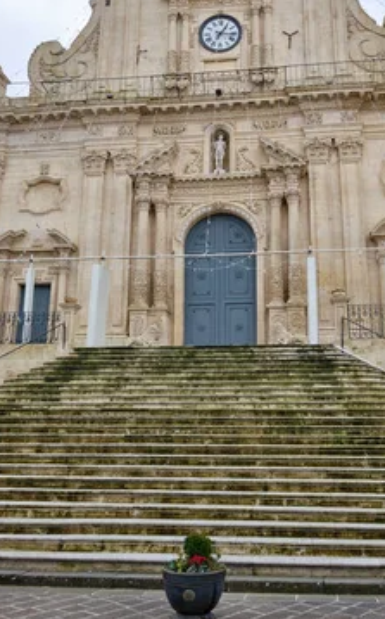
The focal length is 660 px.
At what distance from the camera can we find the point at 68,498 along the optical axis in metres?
8.82

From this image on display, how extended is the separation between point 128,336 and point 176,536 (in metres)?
11.2

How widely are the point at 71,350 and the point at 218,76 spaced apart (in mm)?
10283

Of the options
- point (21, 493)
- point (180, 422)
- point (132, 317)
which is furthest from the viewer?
point (132, 317)

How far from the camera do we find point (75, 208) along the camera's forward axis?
66.8ft

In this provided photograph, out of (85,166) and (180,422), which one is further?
(85,166)

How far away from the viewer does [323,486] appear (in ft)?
28.3

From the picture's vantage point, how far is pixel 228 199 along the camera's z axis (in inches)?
780

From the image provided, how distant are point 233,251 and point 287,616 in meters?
14.5

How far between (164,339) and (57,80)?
382 inches

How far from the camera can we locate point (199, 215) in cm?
1990

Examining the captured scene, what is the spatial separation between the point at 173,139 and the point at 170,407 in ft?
36.1

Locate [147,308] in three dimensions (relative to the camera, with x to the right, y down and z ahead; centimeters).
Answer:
(-125, -5, 1890)

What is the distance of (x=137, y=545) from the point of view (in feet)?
25.2

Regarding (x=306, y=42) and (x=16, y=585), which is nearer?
(x=16, y=585)

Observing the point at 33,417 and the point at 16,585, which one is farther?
the point at 33,417

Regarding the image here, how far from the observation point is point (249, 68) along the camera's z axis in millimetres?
20427

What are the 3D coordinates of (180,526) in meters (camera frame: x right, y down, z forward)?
(-0.13, 2.47, 7.98)

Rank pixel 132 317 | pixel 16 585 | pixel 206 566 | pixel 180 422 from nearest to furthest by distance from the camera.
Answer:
1. pixel 206 566
2. pixel 16 585
3. pixel 180 422
4. pixel 132 317

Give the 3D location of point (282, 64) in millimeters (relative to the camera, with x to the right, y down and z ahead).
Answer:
(2842, -7762, 20364)

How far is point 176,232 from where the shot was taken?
1986cm

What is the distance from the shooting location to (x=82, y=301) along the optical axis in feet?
63.2

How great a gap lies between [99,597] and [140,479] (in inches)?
94.7
